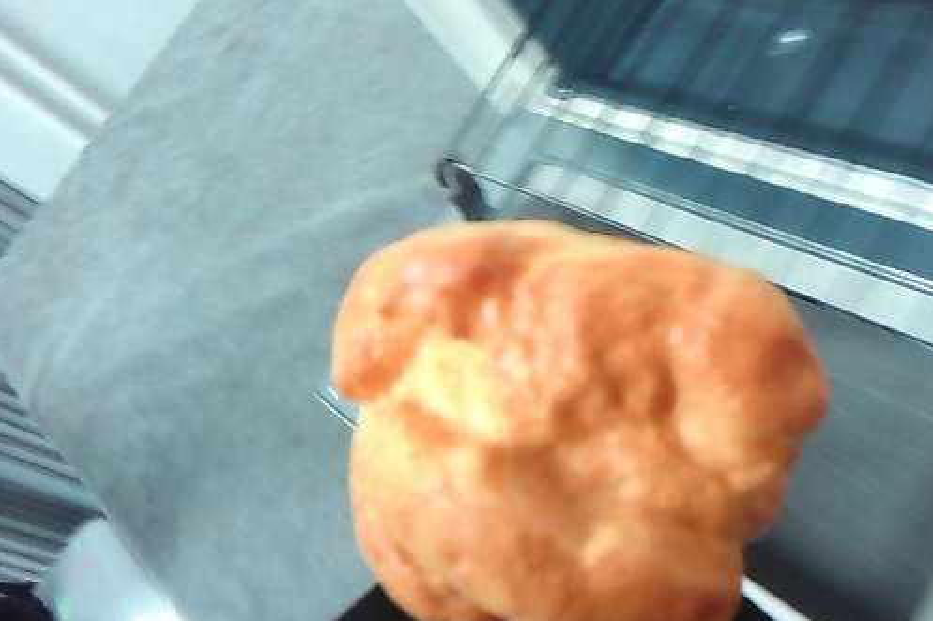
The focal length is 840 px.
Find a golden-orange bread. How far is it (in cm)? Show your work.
Pixel: (590, 406)
Edge pixels: (335, 377), (780, 501)
Span in pixels = sqrt((780 - 335)^2 + (501 - 377)^2) = 462 px
Actual span: about 4.6 cm
Distance = focal length * actual span / span in pixels = 840 * 4.6 / 462 = 8.4 cm
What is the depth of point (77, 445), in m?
0.552
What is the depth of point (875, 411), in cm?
29.5
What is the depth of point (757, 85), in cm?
35.5
